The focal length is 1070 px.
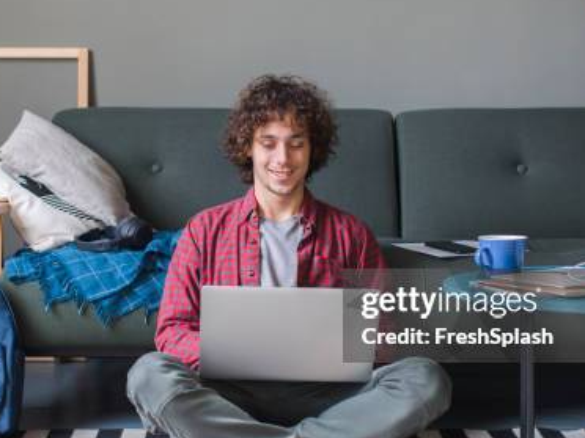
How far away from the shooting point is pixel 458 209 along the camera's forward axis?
322cm

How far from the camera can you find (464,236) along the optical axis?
320cm

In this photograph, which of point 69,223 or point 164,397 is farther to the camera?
point 69,223

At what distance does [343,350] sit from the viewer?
6.71ft

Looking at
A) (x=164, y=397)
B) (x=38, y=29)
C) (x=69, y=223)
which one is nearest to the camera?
(x=164, y=397)

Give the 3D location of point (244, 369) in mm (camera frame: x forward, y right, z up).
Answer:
(2052, -92, -289)

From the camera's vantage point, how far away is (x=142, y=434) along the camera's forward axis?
8.28 ft

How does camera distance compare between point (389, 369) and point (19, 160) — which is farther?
point (19, 160)

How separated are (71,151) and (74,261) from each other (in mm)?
497

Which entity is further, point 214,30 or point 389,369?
point 214,30

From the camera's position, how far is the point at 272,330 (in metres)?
2.01

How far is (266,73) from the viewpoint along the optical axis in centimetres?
358

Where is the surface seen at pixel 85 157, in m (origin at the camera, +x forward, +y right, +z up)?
(3.06, -0.60, 0.18)

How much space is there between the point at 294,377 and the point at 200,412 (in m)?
0.19

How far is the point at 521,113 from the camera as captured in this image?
3.36m

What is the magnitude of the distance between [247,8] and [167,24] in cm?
27

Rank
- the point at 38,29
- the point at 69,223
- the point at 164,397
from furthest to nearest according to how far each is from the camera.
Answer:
the point at 38,29, the point at 69,223, the point at 164,397

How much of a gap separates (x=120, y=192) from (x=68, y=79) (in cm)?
67

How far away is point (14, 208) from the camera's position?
281 cm

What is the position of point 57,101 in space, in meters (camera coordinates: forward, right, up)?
(3.56, -0.79, 0.40)

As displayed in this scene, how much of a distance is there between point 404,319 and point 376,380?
1.60 ft

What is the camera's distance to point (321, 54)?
3602 mm

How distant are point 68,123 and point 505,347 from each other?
57.7 inches
